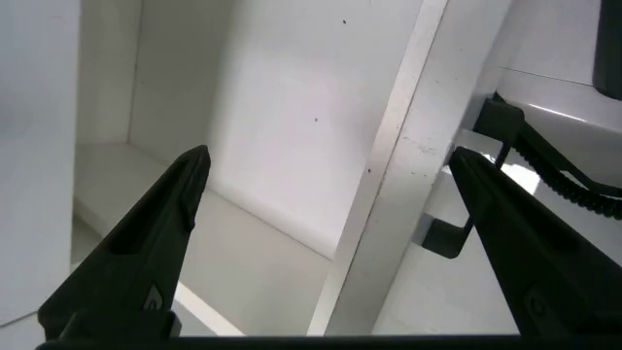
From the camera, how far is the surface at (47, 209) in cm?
About 22.2cm.
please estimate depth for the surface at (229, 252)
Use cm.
About 30.7cm.
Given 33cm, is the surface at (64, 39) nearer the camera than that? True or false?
True.
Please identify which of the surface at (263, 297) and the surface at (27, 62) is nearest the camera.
The surface at (27, 62).
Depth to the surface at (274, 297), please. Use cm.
About 26.9cm.
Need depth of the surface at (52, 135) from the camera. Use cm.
About 20.8cm.
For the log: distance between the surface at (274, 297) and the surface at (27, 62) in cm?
About 23.1cm.
